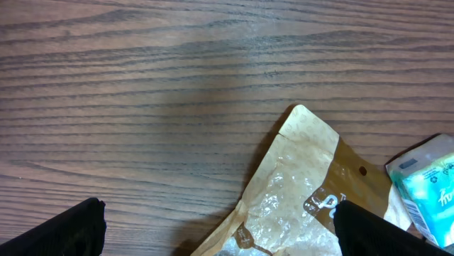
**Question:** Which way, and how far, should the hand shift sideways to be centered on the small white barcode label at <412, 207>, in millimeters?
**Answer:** right: 147 mm

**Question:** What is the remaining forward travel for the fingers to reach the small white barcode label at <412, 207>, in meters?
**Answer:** 0.066 m

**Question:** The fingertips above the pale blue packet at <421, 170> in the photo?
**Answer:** no

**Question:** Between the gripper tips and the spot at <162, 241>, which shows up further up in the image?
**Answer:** the gripper tips

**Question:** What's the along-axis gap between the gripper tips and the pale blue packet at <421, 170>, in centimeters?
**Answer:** 6.6 cm

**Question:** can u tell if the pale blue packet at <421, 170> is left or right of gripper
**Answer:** right

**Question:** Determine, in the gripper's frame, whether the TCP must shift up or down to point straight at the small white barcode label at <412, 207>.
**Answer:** down

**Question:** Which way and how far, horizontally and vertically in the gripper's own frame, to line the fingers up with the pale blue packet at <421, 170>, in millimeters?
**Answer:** right: 142 mm, down: 25 mm

